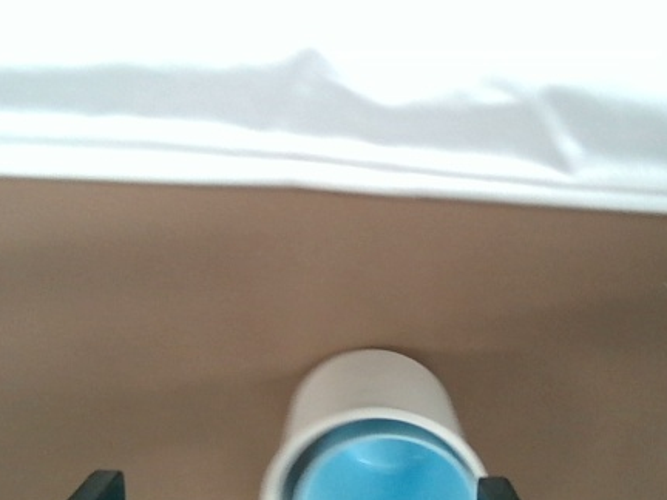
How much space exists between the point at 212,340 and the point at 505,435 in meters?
0.168

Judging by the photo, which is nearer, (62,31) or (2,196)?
(62,31)

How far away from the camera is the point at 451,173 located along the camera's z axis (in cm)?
28.9

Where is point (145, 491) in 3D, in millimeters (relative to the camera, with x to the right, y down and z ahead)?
(-108, 139, 337)

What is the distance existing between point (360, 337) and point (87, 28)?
0.201 m

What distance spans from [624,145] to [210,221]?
0.206 meters

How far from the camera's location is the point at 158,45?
0.287 m

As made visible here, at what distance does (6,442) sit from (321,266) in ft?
0.683

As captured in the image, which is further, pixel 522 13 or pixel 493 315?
pixel 493 315

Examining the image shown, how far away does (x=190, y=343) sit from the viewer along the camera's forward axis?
1.049 ft

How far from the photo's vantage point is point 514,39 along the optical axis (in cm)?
28.2

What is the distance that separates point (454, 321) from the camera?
31.1cm

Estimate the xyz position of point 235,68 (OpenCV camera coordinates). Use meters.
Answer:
(-0.046, -0.086, 0.287)

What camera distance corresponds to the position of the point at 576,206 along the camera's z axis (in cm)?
29.4

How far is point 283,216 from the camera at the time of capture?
0.305 m

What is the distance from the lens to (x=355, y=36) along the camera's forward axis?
284mm

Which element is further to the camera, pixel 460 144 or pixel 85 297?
pixel 85 297

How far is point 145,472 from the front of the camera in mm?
335

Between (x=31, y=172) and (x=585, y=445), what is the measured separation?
0.324 meters

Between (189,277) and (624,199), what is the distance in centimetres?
22.2

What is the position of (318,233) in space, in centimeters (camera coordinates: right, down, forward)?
(-0.7, -0.8, 30.6)
